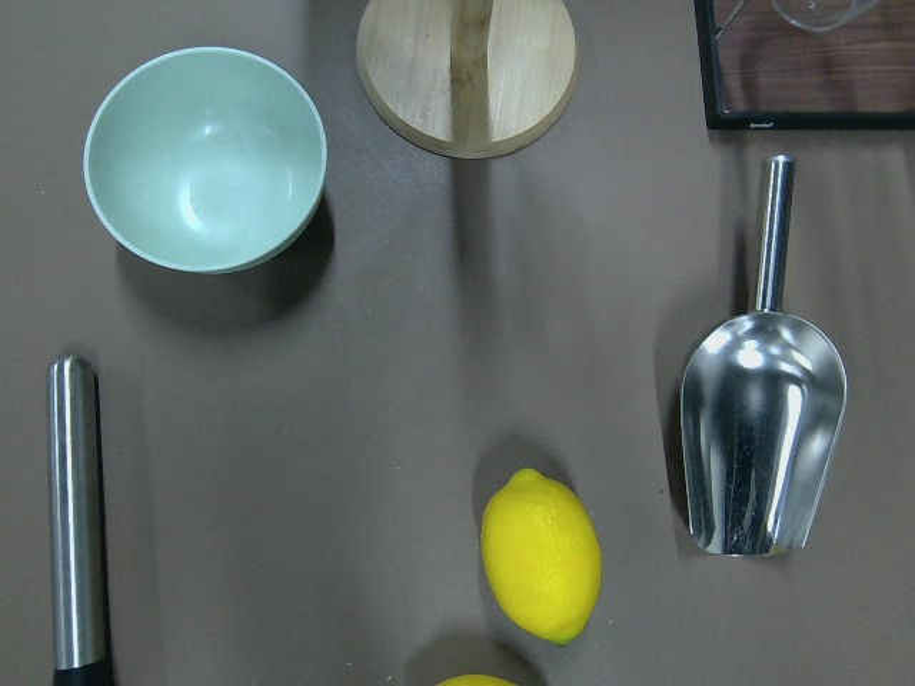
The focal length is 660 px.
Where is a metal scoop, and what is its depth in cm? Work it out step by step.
Location: (764, 382)
Edges: (692, 355), (838, 355)
Span in the image = 838 - 692 = 146 px
True span ≈ 8.4 cm
Distance from the camera = focal length × true span / span in the image = 660 × 8.4 / 146 = 38.0 cm
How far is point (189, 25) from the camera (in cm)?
44.6
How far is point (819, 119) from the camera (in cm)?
44.6
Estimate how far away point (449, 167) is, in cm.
43.8
